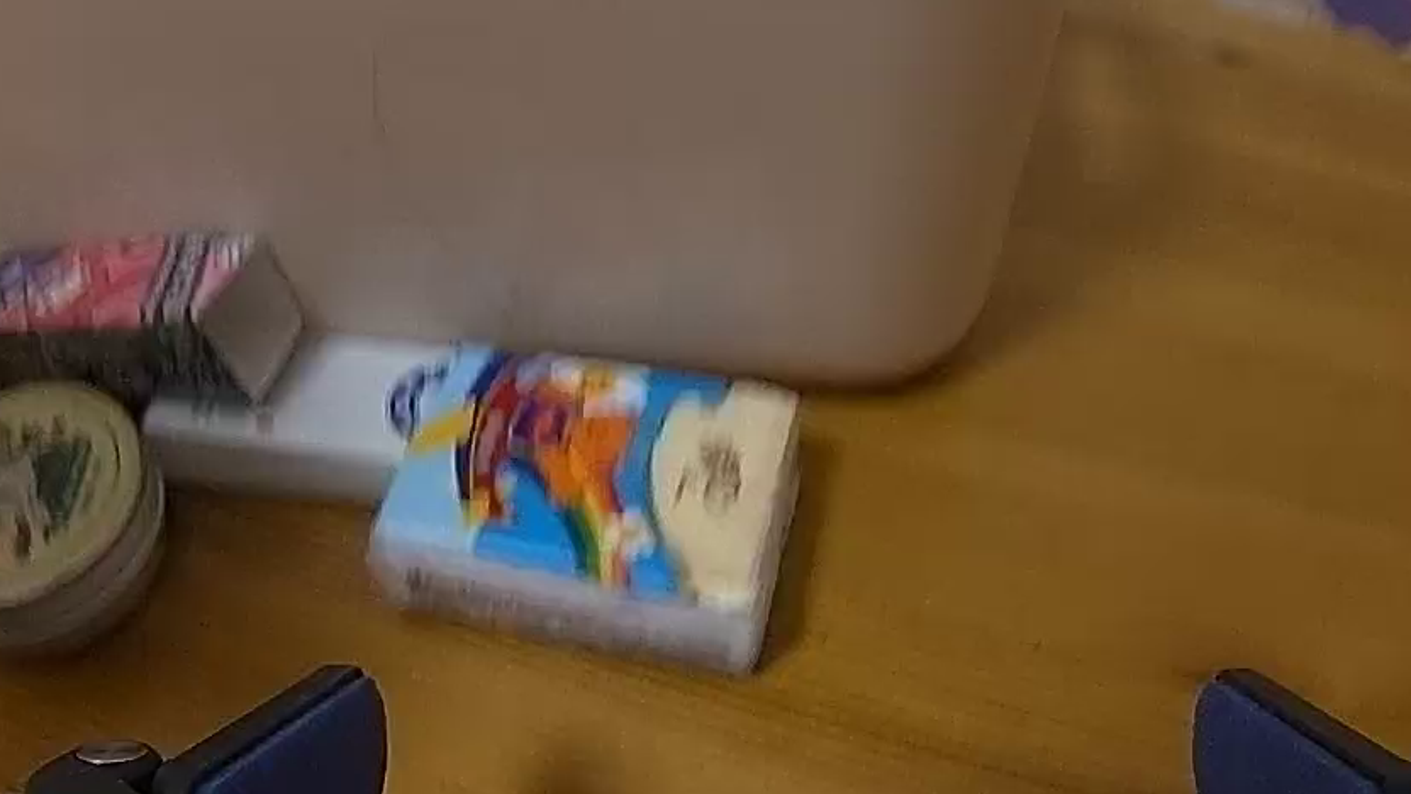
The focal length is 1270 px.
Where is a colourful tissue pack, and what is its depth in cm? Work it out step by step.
Pixel: (597, 504)
Edges: (392, 470), (787, 535)
Span in the image = √((787 − 392)² + (535 − 470)²) = 400 px
Physical span ≈ 6.7 cm
Depth = focal length × physical span ÷ span in the image = 1270 × 6.7 ÷ 400 = 21.3 cm
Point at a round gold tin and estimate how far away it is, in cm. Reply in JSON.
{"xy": [29, 513], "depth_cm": 19.1}
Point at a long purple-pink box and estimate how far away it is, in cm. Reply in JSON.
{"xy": [72, 309], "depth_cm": 20.6}
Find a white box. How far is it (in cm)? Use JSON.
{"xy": [292, 428], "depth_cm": 21.6}
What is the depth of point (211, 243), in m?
0.215
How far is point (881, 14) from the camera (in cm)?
18.0
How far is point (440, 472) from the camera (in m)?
0.204
